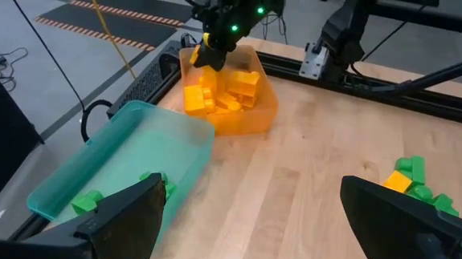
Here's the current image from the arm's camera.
The yellow block at <398, 183> — how far ahead of the fingertips along the approach axis, in inches? Answer in a sentence.
The approach-axis offset between the TCP and the yellow block at <398, 183> is 11.7 inches.
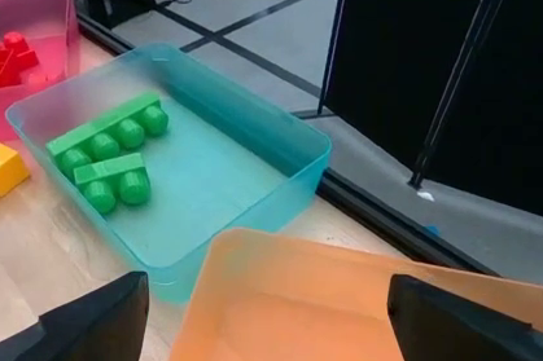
The translucent orange tray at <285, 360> — how far ahead of the fingertips along the approach axis, in inches? Answer in a sentence.
The approach-axis offset between the TCP and the translucent orange tray is 5.7 inches.
